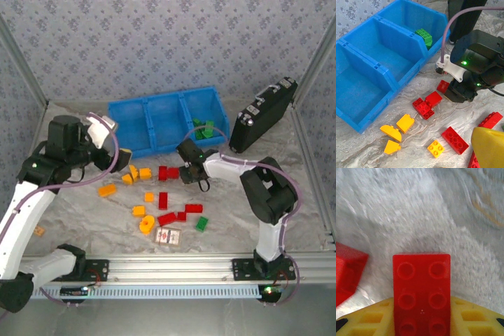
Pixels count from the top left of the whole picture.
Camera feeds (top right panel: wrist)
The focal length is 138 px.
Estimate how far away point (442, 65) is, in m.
0.341
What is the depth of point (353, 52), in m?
0.394
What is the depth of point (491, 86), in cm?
29.7
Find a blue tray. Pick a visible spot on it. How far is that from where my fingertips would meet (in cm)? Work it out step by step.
Where the fingertips would meet: at (402, 135), depth ≈ 9.3 cm
Blue tray: at (391, 79), depth ≈ 37.2 cm
Forward = object depth - fingertip depth = 37.2 - 9.3 = 27.9 cm
Right of the fingertips ≈ -2.4 cm
Down from the fingertips ≈ -4.8 cm
Total distance = sqrt(forward^2 + right^2 + down^2) = sqrt(27.9^2 + (-2.4)^2 + (-4.8)^2) = 28.4 cm
